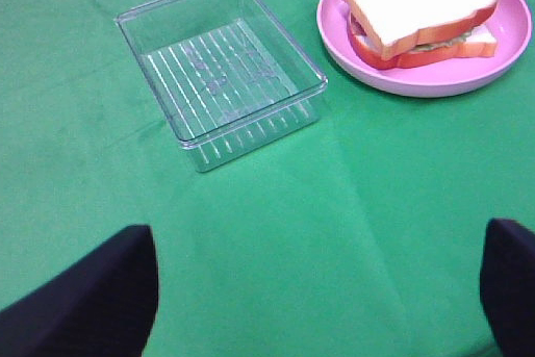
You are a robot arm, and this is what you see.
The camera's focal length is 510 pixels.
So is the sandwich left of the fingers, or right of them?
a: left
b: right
b: right
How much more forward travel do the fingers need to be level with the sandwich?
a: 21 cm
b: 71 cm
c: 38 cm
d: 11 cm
c: 38 cm
